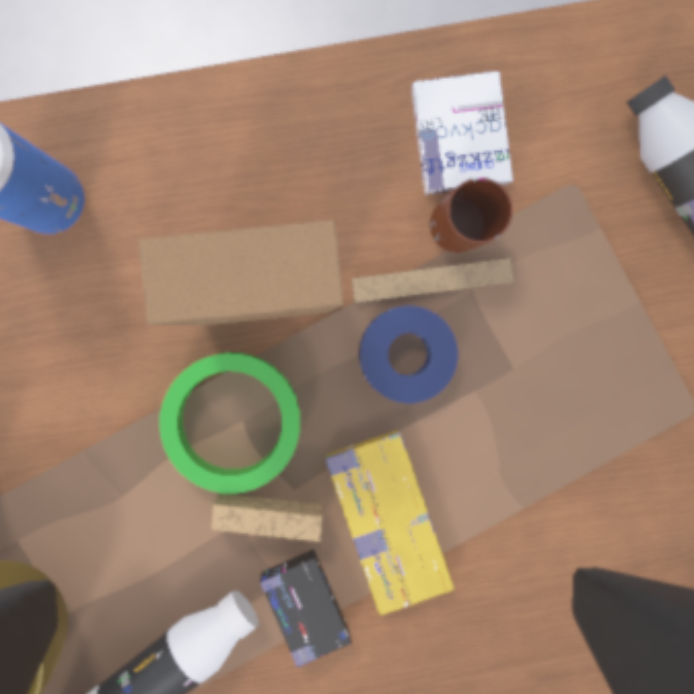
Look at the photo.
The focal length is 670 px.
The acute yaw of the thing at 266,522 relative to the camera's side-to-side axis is 7°.
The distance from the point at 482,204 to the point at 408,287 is 8 cm.
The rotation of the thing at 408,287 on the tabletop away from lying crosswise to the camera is 7°.
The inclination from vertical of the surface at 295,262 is 90°.
